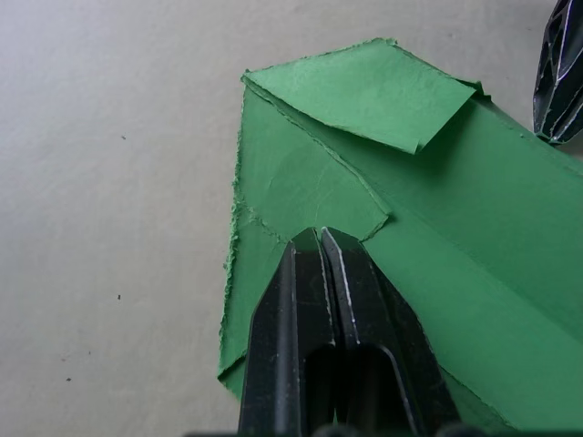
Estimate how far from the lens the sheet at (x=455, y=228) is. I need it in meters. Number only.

0.110

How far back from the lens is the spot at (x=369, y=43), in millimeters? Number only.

135

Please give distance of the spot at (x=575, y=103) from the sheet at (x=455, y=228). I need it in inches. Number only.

2.4

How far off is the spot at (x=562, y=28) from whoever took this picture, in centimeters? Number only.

12.0

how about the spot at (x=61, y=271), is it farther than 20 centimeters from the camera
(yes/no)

No.

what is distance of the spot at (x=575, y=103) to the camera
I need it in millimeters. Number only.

117

